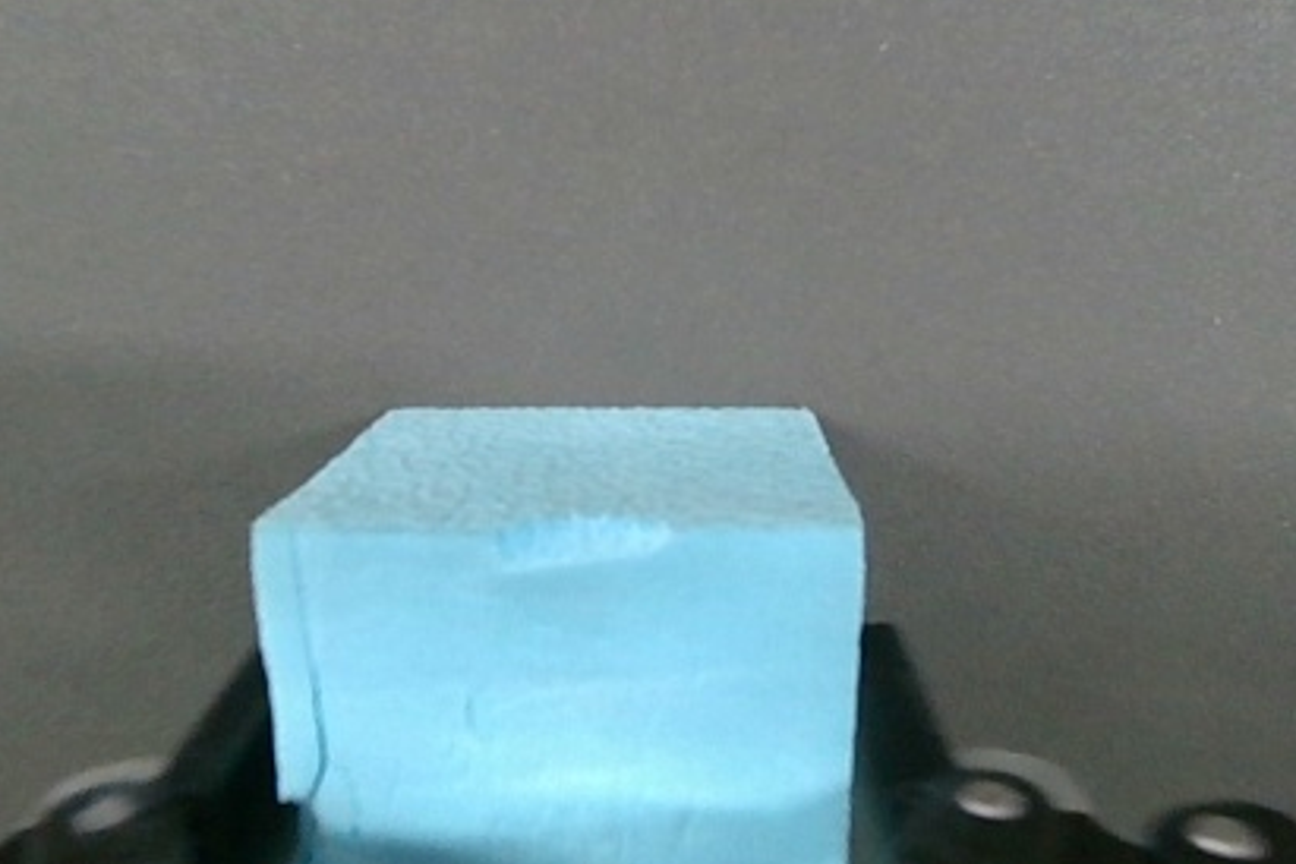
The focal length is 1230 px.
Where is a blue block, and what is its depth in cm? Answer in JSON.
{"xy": [559, 632], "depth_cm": 12.6}
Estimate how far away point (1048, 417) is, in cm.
17.4
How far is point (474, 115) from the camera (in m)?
0.171
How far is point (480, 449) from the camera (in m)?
0.154
